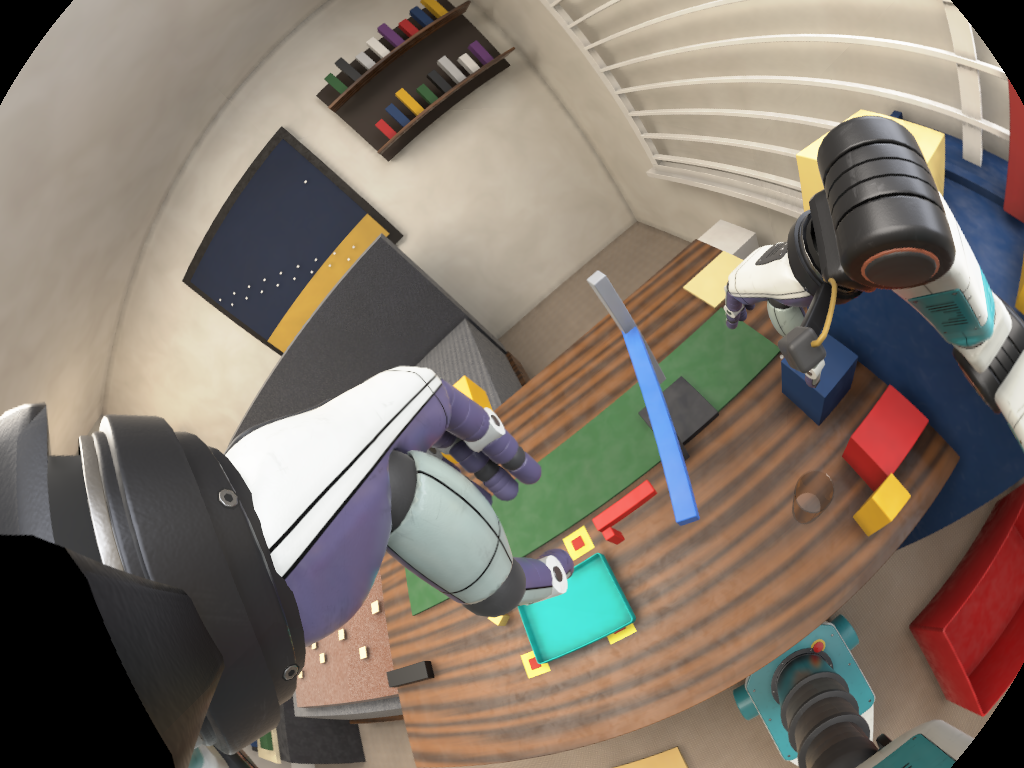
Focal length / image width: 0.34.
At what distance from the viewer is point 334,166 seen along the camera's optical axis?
1675mm

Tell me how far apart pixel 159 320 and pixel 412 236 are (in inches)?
84.81

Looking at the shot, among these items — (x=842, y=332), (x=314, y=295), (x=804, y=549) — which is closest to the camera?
(x=804, y=549)

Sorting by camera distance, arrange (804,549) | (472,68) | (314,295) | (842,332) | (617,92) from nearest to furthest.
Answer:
(804,549)
(842,332)
(617,92)
(472,68)
(314,295)

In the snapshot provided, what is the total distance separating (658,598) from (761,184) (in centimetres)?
137.2

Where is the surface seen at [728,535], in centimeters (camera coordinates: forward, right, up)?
(50.0, 38.3, -26.8)

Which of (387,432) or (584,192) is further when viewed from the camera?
(584,192)

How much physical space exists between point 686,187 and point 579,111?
0.871 m

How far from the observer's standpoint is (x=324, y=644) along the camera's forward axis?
3.896 feet

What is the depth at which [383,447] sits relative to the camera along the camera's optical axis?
0.253 feet

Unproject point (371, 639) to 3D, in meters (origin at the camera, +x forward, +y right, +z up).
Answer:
(1.052, -0.554, -1.007)

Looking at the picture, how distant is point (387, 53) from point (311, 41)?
0.608 metres

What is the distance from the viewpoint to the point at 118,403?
1.813 metres

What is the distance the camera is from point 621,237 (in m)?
2.486

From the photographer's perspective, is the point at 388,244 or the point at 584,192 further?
the point at 584,192

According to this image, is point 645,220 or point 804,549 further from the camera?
point 645,220

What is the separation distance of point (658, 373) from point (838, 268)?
17.99 inches

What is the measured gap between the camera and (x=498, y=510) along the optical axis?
0.849 metres

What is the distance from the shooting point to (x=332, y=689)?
3.264ft

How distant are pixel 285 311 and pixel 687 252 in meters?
2.377

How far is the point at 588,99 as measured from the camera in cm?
154.7

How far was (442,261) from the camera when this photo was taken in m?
2.272

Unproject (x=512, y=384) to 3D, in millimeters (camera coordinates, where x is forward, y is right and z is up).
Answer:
(1855, 3, -3)
